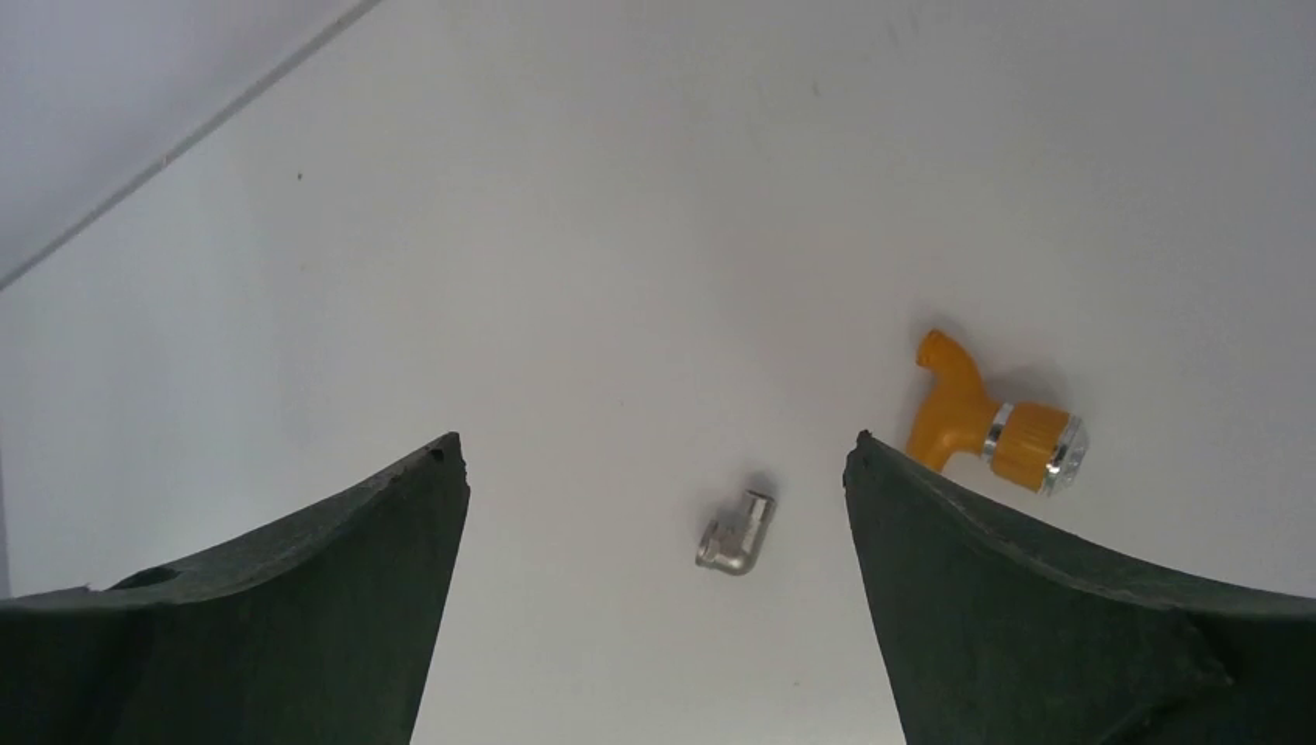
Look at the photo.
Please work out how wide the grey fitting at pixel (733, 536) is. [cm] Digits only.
2.9
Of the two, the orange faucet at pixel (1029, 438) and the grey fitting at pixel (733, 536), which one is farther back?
grey fitting
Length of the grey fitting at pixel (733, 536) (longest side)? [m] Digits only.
0.045
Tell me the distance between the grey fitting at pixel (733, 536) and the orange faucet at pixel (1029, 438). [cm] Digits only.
15.3
